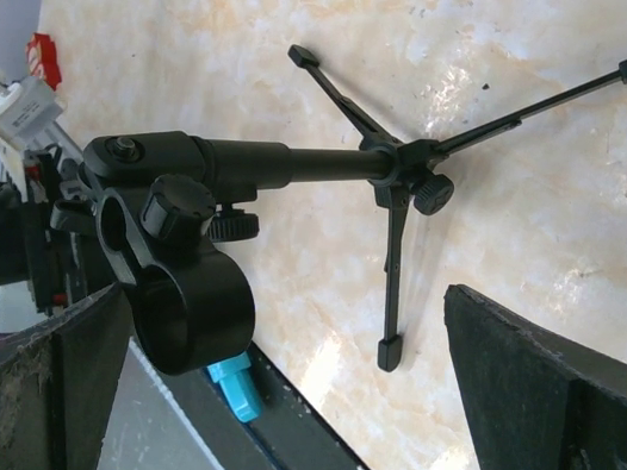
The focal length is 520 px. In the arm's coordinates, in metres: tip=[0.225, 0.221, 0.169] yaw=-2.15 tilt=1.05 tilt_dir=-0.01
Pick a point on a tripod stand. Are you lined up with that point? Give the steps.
Tripod stand: pixel (169, 180)
Where the gripper would land if lowered straight down: (288, 293)
Gap right in the picture ≈ -0.011 m
Gap up in the picture ≈ 0.032 m
Picture right, in the arm's axes = (cos(yaw), sin(yaw)) = (cos(-2.15), sin(-2.15)) = (-0.547, -0.837)
Picture up, in the arm's axes = (-sin(yaw), cos(yaw)) = (0.837, -0.547)
Move = gap right × picture right + gap up × picture up = -0.011 × (-0.547, -0.837) + 0.032 × (0.837, -0.547) = (0.033, -0.008) m
New position = tip + move = (0.225, 0.221) + (0.033, -0.008) = (0.258, 0.213) m
Distance to move = √(0.033² + (-0.008)²) = 0.034 m
Lined up (within 0.02 m)? 0.034 ≥ 0.02, so no
